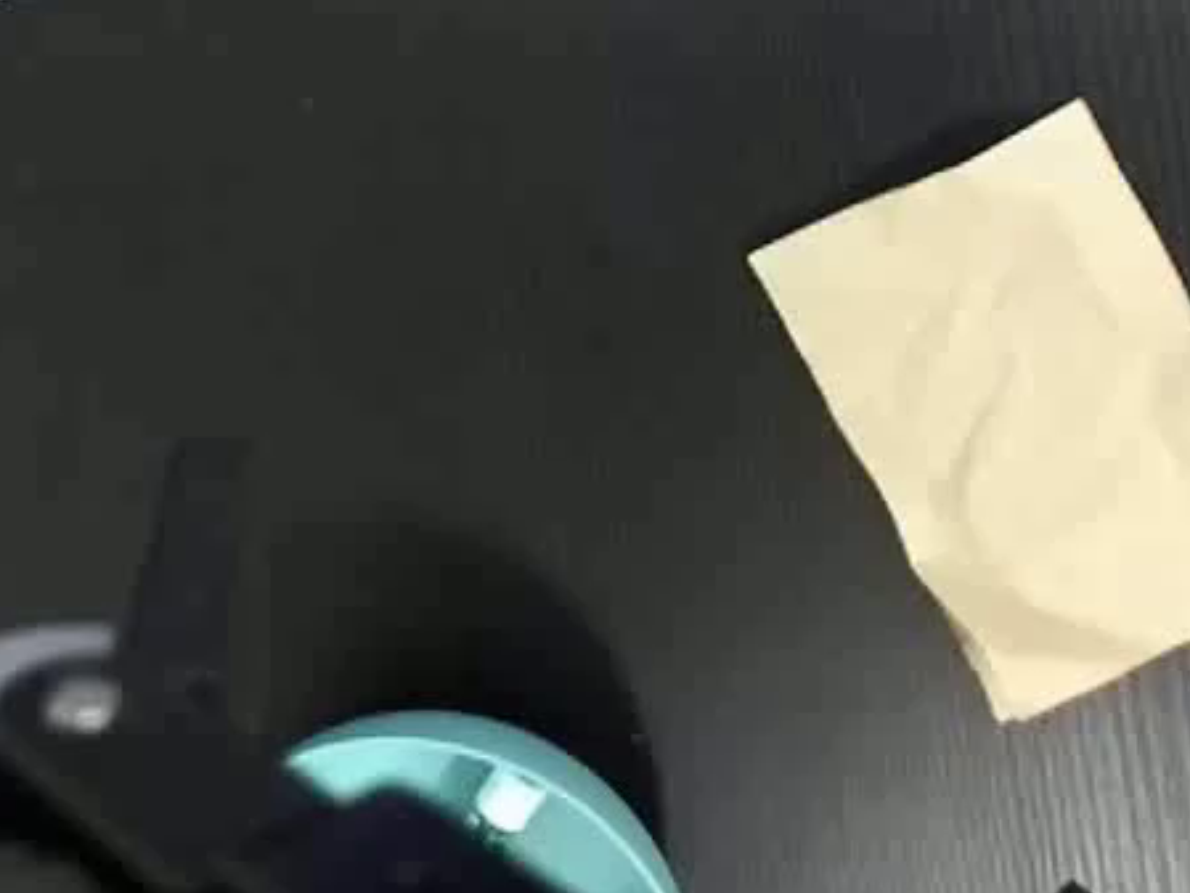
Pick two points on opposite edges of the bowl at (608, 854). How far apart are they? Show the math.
Actual size ≈ 11.9 cm
Edge pixels: (343, 723), (679, 886)
Size in the image = √((679 − 343)² + (886 − 723)²) = 373 px
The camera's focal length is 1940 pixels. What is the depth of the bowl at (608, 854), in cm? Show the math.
Distance = focal length × actual size / size in the image = 1940 × 11.9 / 373 = 61.9 cm
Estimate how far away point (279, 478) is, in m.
0.641
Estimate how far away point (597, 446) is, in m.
0.620
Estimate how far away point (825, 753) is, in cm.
63.0
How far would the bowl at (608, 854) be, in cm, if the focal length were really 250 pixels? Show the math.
Distance = focal length × actual size / size in the image = 250 × 11.9 / 373 = 8.0 cm
